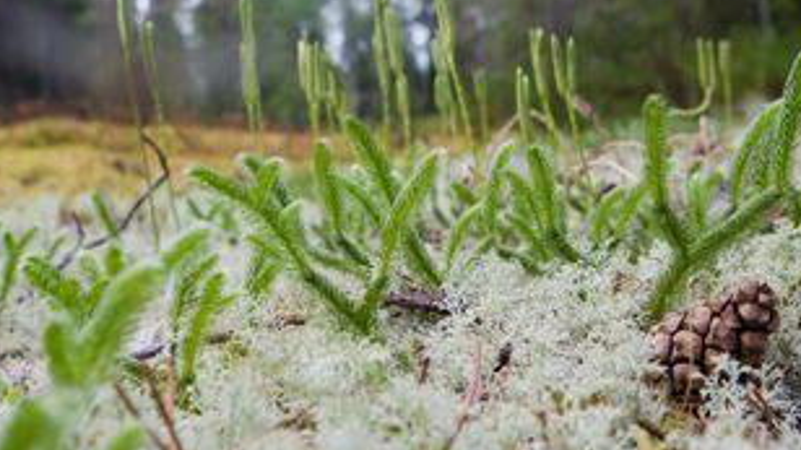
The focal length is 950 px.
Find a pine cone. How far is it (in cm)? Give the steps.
Pixel: (716, 336)
Edges: (661, 365), (773, 300)
Span in pixels = √((773 - 661)² + (365 - 300)²) = 129 px
Actual span ≈ 4.0 cm
Distance = focal length × actual span / span in pixels = 950 × 4.0 / 129 = 29.5 cm
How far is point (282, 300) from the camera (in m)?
0.380
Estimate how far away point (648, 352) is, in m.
0.301
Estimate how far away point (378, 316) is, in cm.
35.2
